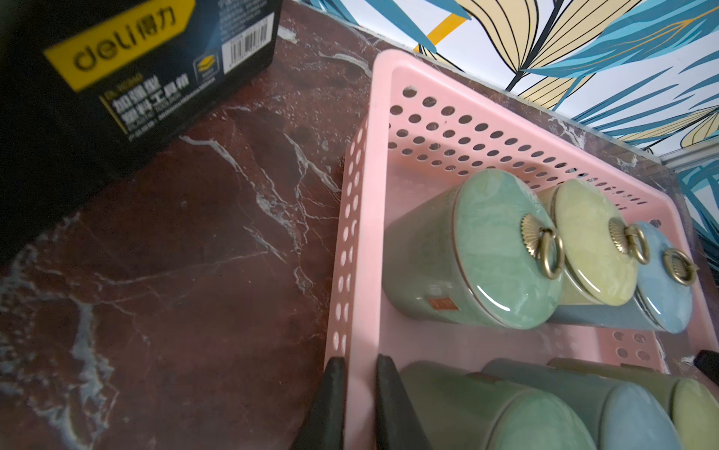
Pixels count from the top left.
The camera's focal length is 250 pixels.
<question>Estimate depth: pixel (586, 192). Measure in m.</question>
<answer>0.167</answer>
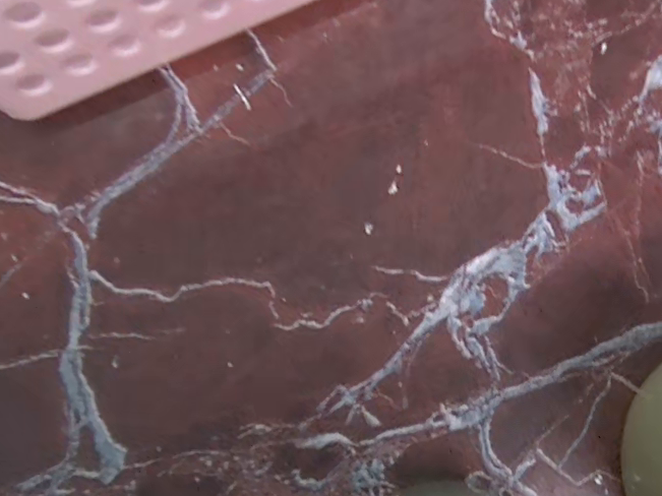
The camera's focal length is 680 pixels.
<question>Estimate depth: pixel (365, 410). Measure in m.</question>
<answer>0.222</answer>
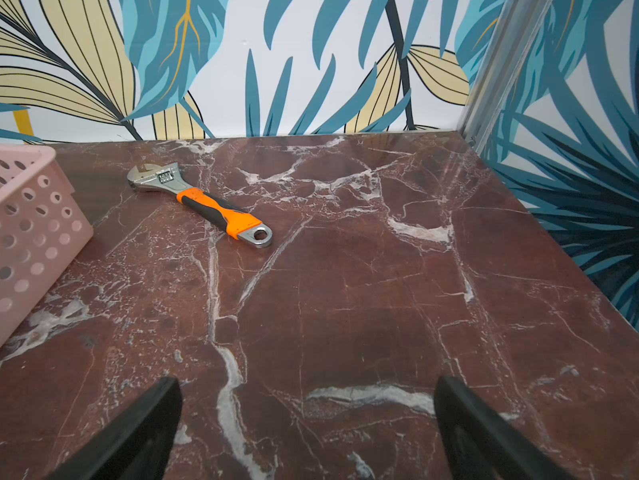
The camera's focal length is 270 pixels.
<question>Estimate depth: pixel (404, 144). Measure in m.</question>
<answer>0.389</answer>
